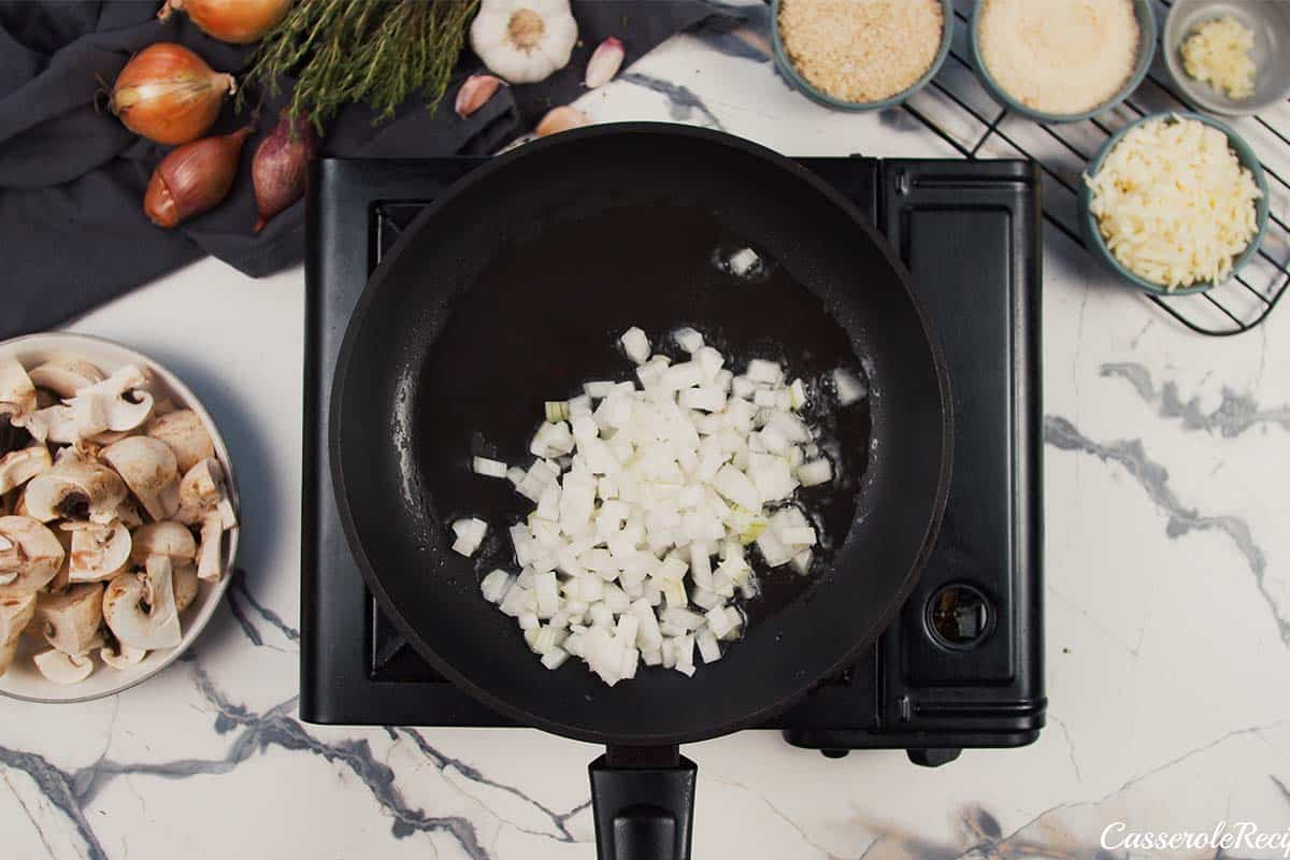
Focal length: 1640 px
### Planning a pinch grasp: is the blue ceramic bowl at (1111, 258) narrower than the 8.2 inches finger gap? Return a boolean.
true

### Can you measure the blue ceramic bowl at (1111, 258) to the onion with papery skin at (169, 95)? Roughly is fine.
approximately 18 inches

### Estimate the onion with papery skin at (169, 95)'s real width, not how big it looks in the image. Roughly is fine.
approximately 2 inches

